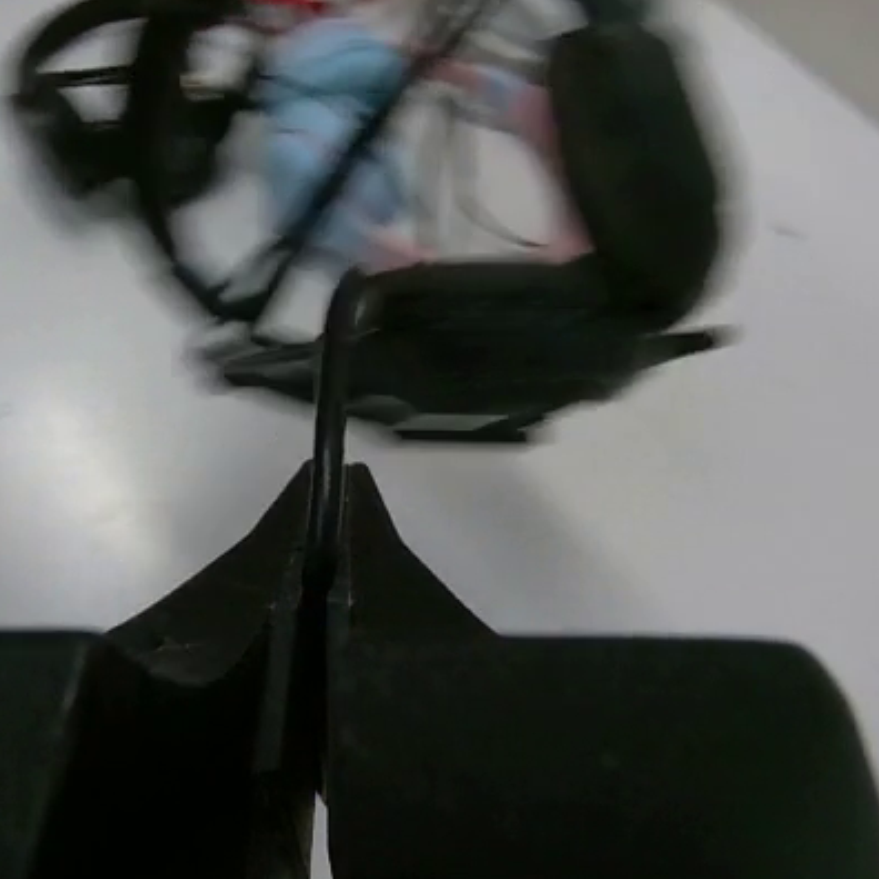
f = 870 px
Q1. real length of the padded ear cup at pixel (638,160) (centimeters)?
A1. 8.3 centimeters

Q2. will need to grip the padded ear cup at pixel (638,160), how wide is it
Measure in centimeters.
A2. 3.9 centimeters

